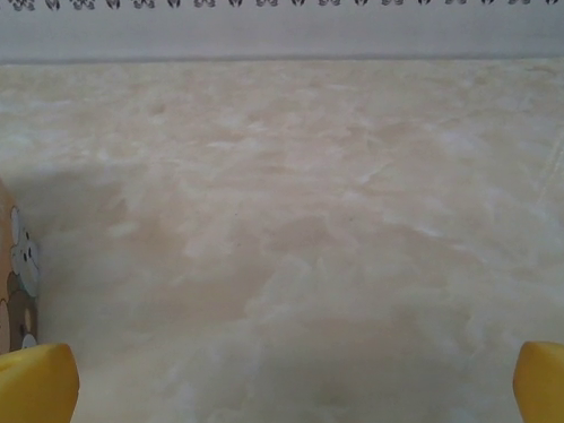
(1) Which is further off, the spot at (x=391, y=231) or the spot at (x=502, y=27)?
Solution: the spot at (x=502, y=27)
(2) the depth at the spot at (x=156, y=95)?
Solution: 37.2 centimetres
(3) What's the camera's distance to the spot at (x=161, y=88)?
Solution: 38.0 centimetres
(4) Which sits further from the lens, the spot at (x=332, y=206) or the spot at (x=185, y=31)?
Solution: the spot at (x=185, y=31)
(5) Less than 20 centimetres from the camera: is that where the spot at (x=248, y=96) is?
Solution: no
